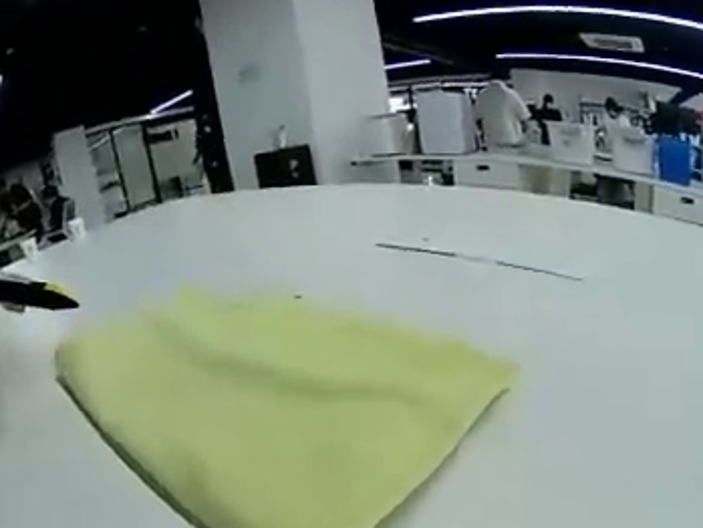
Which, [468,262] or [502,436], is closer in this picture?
[502,436]

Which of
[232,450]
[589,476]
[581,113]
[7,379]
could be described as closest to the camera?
[589,476]

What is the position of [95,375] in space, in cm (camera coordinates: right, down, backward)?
(-21.7, 8.5, -30.4)

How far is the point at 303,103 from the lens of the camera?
2900 millimetres

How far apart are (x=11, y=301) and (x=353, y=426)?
0.397 metres

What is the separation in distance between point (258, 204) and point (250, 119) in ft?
7.494

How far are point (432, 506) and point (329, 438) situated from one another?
0.072 m

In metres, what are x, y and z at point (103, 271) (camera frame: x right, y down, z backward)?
(-0.485, -0.010, -0.744)

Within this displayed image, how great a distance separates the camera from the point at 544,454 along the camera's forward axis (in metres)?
0.196

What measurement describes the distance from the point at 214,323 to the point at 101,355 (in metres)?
0.112

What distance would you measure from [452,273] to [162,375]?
1.082ft

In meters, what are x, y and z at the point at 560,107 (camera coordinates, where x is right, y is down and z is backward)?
(3.238, -2.620, -5.782)

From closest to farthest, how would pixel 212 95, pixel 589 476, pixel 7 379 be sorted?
pixel 589 476, pixel 7 379, pixel 212 95

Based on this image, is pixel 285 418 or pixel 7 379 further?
pixel 7 379

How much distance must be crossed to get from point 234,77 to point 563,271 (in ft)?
10.866

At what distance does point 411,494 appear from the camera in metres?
0.180

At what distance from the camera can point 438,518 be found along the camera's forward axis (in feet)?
0.537

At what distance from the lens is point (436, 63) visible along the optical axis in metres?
6.050

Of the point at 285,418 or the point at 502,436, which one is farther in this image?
the point at 285,418

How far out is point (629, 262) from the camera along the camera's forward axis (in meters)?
0.499

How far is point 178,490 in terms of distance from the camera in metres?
0.186

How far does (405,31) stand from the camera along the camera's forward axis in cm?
532.6

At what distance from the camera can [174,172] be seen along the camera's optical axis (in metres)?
5.885
